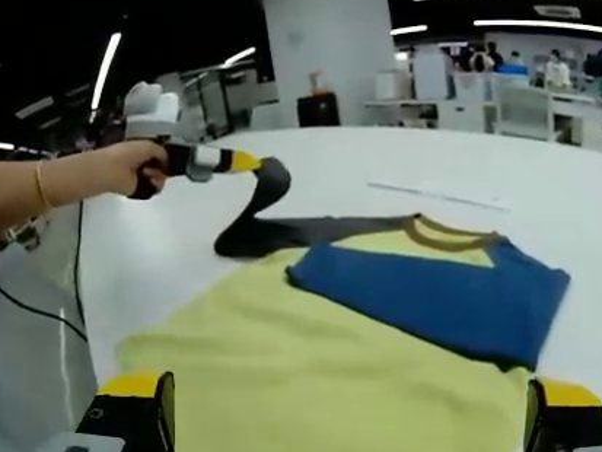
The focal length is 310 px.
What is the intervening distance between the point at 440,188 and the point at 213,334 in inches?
18.16

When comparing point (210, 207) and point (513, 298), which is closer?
point (513, 298)

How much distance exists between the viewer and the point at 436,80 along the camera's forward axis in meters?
2.318

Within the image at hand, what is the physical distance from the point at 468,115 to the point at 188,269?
2.488 meters

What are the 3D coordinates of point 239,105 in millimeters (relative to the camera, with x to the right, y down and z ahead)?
(-1062, -1994, 4840)

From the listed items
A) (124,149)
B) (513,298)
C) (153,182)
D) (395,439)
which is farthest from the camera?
(153,182)

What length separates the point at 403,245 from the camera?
0.382 m

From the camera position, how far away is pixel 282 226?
507 millimetres

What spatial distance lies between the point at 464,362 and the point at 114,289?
499mm

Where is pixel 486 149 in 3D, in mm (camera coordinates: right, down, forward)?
(505, -220, 730)

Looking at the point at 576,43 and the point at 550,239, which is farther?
the point at 576,43

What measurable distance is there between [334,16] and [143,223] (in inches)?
124.51

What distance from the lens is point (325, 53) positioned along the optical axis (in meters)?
2.985

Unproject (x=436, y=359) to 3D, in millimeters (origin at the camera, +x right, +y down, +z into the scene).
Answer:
(108, 110, 219)

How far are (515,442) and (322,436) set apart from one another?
13.6cm

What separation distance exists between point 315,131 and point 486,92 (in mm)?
1720

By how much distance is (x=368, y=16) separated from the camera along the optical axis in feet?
10.095

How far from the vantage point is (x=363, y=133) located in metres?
1.160

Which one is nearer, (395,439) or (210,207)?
(395,439)

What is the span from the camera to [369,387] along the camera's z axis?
0.699 feet

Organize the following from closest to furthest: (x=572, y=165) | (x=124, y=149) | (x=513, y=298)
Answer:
(x=513, y=298) → (x=124, y=149) → (x=572, y=165)

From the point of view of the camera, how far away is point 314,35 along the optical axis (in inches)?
117.67

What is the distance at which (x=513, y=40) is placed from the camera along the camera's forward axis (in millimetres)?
4219
